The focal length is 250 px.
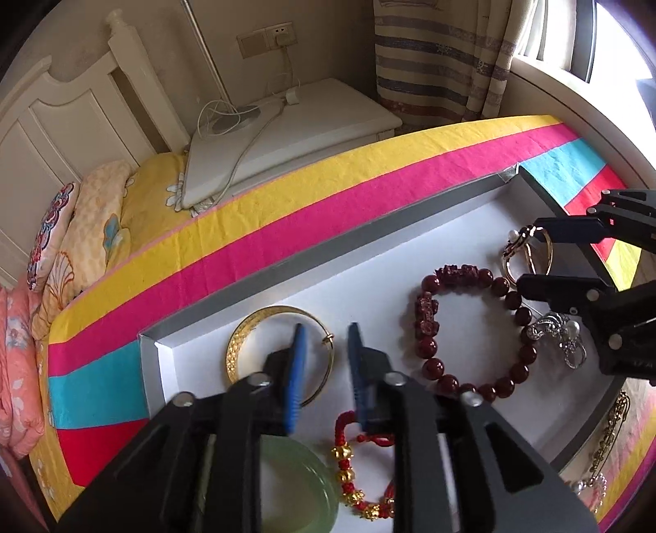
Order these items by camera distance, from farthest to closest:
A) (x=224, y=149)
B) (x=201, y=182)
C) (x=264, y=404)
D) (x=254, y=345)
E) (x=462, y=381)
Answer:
(x=224, y=149), (x=201, y=182), (x=254, y=345), (x=462, y=381), (x=264, y=404)

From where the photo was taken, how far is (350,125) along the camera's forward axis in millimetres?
485

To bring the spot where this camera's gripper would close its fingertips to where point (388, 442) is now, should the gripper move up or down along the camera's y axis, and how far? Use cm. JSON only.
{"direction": "down", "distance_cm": 4.6}

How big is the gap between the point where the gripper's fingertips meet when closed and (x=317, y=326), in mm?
8

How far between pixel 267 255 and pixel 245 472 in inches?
5.62

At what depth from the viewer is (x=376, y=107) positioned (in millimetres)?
518

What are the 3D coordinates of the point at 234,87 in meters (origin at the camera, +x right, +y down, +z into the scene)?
(-0.286, -0.563, 0.593)

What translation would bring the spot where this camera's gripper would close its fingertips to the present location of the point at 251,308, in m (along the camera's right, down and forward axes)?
(-0.044, -0.012, 0.011)

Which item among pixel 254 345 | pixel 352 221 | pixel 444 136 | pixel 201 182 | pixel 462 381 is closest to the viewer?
pixel 462 381

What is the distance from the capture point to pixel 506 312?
4.69 inches

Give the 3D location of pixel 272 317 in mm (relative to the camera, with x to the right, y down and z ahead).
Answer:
(-32, 27, 142)

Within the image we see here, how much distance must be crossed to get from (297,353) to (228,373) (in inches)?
2.10

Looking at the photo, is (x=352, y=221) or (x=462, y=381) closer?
(x=462, y=381)

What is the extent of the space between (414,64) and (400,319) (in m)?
0.60

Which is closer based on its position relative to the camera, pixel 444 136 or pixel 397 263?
pixel 397 263

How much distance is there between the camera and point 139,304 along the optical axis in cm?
16.8

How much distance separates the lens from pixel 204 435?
0.201 ft

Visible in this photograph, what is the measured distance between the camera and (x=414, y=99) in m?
0.49

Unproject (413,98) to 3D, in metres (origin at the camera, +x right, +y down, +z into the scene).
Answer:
(0.211, -0.416, 0.484)

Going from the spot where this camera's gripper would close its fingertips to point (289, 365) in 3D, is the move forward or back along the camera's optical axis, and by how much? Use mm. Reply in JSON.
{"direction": "back", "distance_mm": 40}

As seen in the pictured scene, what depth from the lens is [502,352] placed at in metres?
0.11

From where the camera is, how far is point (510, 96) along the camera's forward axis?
308mm

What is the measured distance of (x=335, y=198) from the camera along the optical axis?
0.607ft

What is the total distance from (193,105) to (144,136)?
18.7 centimetres

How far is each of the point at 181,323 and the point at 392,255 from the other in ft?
0.43

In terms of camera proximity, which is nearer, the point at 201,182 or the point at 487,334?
the point at 487,334

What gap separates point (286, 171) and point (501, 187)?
43.3 cm
